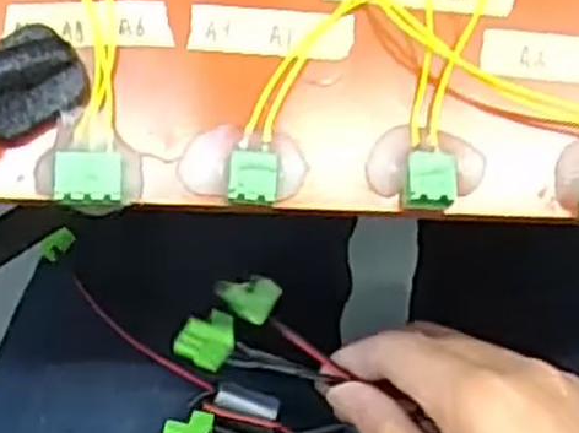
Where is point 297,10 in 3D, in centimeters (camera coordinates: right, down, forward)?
(0.2, -5.5, 25.7)

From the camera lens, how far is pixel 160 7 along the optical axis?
25.6cm

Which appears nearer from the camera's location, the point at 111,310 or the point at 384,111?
the point at 384,111

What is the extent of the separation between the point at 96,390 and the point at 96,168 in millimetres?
176

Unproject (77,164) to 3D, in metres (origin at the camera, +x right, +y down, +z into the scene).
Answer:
(-0.054, -0.013, 0.238)

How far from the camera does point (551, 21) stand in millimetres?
263

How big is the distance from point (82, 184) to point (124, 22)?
47mm

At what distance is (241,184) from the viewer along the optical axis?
0.240 m

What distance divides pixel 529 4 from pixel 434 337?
131 millimetres

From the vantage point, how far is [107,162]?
0.239 metres

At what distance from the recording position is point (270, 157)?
0.797 feet

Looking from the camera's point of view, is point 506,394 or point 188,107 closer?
point 188,107

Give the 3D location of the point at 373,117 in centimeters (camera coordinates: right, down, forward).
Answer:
(2.2, -2.6, 25.5)

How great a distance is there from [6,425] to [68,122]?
0.652 feet

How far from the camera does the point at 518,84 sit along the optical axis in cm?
25.6

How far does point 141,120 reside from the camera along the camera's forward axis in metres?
0.250

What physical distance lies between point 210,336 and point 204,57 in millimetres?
124

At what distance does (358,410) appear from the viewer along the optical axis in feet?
1.155

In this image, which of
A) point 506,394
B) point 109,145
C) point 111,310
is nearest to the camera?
point 109,145

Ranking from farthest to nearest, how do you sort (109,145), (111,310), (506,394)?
(111,310)
(506,394)
(109,145)

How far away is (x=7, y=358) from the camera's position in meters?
0.424

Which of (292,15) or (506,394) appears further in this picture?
(506,394)

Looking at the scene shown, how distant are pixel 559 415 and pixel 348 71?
14.0cm
